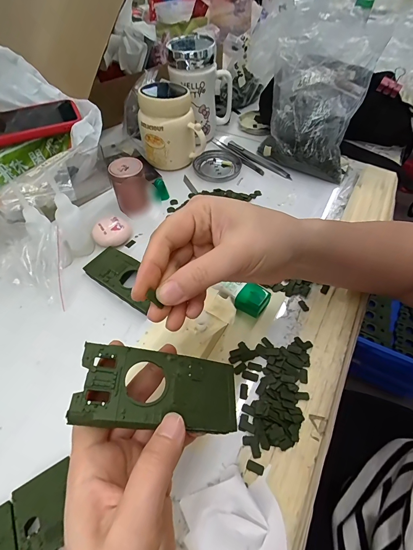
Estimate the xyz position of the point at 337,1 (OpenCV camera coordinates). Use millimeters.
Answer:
(520, -1081, 1155)

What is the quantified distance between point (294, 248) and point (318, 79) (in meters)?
0.38

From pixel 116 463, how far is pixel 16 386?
0.570 feet

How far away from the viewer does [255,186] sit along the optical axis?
464 mm

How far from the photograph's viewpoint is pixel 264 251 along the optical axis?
0.618 feet

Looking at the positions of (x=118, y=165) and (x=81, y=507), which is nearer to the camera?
(x=81, y=507)

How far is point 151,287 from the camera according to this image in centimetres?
18.0

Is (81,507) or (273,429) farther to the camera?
(273,429)

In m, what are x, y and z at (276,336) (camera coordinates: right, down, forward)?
(0.075, 0.066, 0.312)

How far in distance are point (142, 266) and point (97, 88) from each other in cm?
50.2

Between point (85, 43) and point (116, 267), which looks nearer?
point (116, 267)

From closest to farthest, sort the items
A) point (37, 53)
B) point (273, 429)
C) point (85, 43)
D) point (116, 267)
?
point (273, 429) < point (116, 267) < point (85, 43) < point (37, 53)

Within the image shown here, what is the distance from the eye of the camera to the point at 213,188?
458 millimetres

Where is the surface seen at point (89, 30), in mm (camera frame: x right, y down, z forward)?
(-176, -368, 440)

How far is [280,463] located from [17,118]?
0.57 metres

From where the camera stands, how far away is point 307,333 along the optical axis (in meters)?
0.32

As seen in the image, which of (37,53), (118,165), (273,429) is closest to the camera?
(273,429)

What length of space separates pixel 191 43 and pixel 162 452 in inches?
20.75

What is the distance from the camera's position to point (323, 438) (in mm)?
256

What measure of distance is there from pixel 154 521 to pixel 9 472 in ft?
0.58

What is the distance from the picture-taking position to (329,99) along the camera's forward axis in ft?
1.46

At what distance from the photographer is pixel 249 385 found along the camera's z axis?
284mm

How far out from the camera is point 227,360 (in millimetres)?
297
